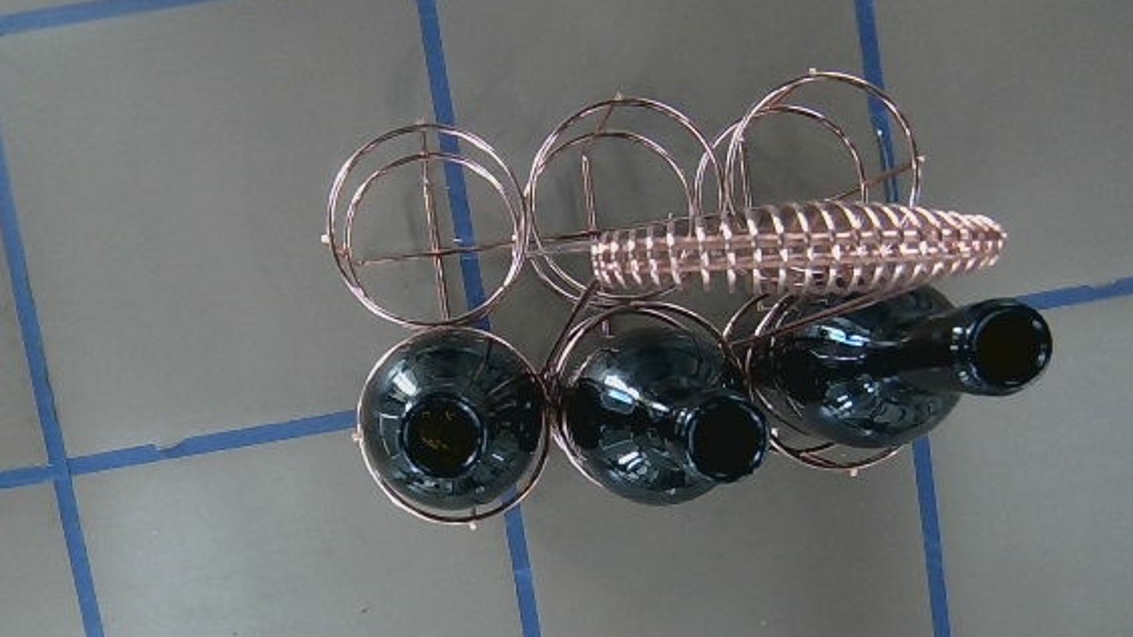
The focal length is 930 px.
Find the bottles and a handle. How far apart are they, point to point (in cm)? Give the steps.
Bottles: pixel (663, 422), depth ≈ 31.2 cm
Handle: pixel (796, 252), depth ≈ 19.8 cm
Offset in the image plane ≈ 3.7 cm
Depth offset = 31.2 - 19.8 = 11.4 cm
Total distance = √(offset in the image plane² + depth offset²) = √(3.7² + 11.4²) = 12.0 cm
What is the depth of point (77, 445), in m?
0.517
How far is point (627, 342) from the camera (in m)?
0.372
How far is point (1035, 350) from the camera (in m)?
0.275
